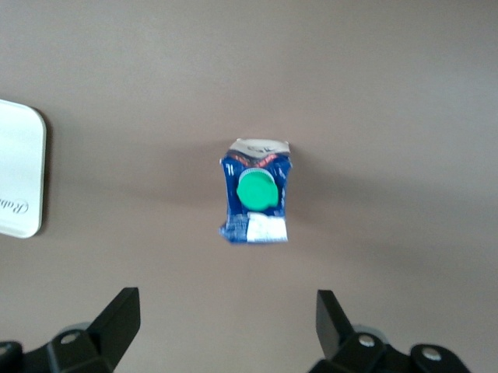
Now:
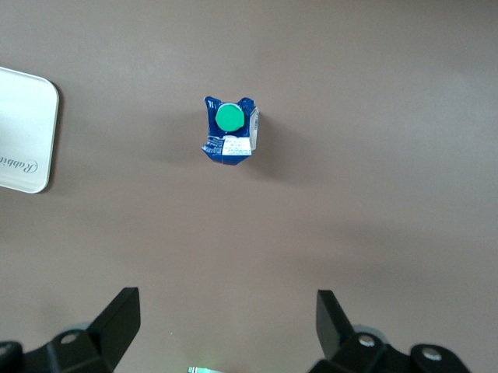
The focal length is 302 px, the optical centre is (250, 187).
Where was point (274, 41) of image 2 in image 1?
[310, 53]
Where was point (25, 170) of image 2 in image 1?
[14, 211]
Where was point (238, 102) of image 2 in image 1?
[268, 166]
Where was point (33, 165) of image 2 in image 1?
[24, 205]
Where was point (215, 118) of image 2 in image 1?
[236, 191]
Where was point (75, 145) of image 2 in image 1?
[69, 183]
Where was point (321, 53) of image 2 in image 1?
[372, 67]
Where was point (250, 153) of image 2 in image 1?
[285, 238]
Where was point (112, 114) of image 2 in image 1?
[109, 147]
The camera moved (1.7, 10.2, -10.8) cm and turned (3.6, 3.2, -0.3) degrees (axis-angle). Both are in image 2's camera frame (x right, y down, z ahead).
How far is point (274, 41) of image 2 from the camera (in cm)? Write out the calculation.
Match in image 1: (310, 53)
Lens distortion: small
With the camera's turn undone = (310, 53) rotated by (-3.6, -3.2, 0.3) degrees = (292, 77)
Disparity in y = 77 - 41 = 36 px
Pixels from centre = 77 - 187 = -110 px
Depth = (focal length * move down - pixels from centre * move ahead) / disparity = (302 * 10.2 - (-110) * (-10.8)) / 36 = (3080.4 - 1188) / 36 = 1892.4 / 36 = 52.6 cm
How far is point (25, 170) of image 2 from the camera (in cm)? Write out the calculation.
Match in image 1: (14, 211)
Lens distortion: small
With the camera's turn undone = (14, 211) rotated by (-3.6, -3.2, 0.3) degrees = (-16, 230)
Disparity in y = 230 - 170 = 60 px
Pixels from centre = 230 - 187 = 43 px
Depth = (focal length * move down - pixels from centre * move ahead) / disparity = (302 * 10.2 - 43 * (-10.8)) / 60 = (3080.4 - (-464.4)) / 60 = 3544.8 / 60 = 59.1 cm
